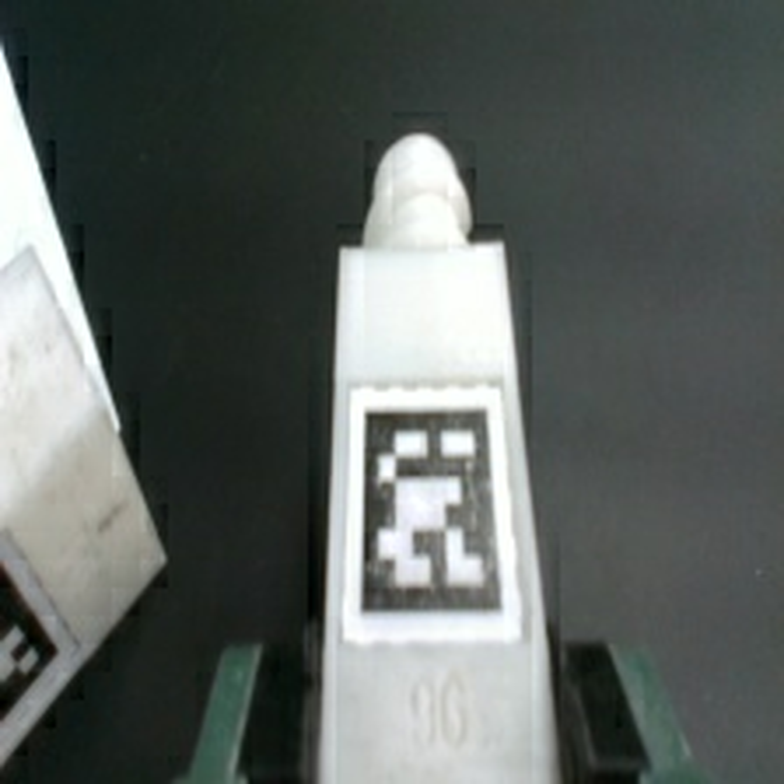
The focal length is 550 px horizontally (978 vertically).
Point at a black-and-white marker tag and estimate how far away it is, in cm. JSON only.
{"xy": [428, 533], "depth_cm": 7.1}
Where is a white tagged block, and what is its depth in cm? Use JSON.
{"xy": [78, 544], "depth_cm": 9.7}
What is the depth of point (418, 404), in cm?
7.8
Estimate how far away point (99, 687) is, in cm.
10.5
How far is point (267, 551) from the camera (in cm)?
11.5
